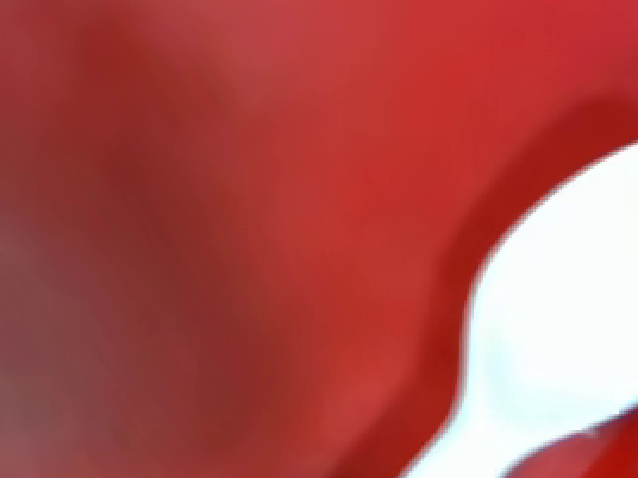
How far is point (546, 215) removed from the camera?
126 millimetres

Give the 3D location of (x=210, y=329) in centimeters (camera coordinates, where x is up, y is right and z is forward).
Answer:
(-1.7, -2.0, 14.3)

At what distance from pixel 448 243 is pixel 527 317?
0.73 inches

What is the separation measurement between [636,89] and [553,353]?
43 mm

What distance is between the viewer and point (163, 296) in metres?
0.14

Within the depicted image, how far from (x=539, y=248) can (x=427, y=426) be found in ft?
0.13

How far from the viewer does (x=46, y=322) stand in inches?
5.78

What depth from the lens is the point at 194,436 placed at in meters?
0.15

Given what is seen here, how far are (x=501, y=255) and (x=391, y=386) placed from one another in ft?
0.10

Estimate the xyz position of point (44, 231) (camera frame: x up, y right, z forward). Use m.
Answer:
(0.001, -0.053, 0.144)

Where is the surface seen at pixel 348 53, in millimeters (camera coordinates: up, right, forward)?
(31, 4, 133)

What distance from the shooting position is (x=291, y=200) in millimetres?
138

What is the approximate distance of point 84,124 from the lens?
0.14 meters

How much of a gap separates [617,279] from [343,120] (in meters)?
0.05

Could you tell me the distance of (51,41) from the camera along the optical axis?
138 millimetres

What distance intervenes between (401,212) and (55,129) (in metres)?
0.06

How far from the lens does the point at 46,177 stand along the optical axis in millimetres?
142

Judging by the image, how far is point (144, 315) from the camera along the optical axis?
0.14 meters
